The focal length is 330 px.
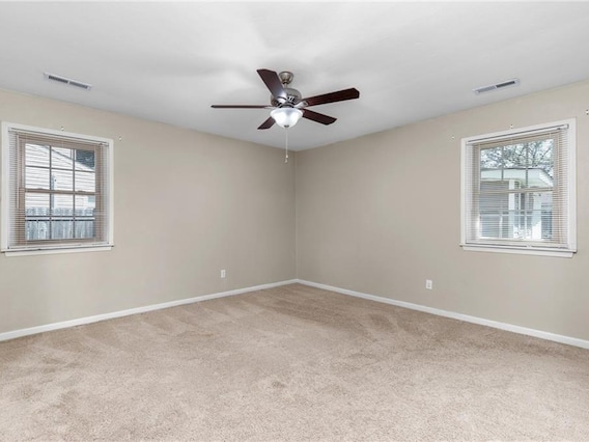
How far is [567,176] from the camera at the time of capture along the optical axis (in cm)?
330

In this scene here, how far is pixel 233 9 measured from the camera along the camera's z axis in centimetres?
201

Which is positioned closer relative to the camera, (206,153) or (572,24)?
(572,24)

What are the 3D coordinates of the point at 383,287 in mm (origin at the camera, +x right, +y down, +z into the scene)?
(1273, 967, 4797)

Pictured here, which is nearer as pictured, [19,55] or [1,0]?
[1,0]

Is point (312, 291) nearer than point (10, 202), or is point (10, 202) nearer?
point (10, 202)

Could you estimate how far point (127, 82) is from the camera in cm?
303

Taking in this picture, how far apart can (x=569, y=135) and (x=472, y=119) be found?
3.07ft

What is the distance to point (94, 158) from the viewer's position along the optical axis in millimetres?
3815

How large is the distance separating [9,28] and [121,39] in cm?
72

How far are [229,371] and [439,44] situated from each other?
2.97 m

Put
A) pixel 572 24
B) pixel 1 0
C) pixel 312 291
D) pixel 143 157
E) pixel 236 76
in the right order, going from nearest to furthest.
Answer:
pixel 1 0
pixel 572 24
pixel 236 76
pixel 143 157
pixel 312 291

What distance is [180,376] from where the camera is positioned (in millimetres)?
2492

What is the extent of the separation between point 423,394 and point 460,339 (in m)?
1.32

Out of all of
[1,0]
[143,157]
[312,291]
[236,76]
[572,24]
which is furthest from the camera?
[312,291]

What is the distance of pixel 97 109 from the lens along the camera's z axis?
3756 millimetres

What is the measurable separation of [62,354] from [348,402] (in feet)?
8.23

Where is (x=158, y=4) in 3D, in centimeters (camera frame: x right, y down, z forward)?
(-83, -131, 195)

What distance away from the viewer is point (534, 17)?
7.16ft

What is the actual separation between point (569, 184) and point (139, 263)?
4809 mm

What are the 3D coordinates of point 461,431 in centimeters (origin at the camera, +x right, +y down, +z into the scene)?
(96, 121, 193)

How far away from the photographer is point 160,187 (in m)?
4.31

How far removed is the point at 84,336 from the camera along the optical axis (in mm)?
3253
